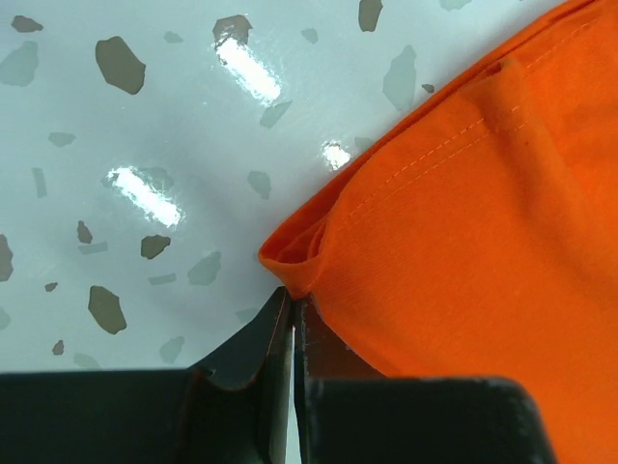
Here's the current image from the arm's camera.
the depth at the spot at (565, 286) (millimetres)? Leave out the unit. 165
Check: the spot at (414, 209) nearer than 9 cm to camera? No
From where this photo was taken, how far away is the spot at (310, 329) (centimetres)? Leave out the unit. 9.9
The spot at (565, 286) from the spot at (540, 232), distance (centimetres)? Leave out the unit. 3.0
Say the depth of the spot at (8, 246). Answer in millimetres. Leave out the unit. 138
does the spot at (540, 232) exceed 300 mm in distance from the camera No
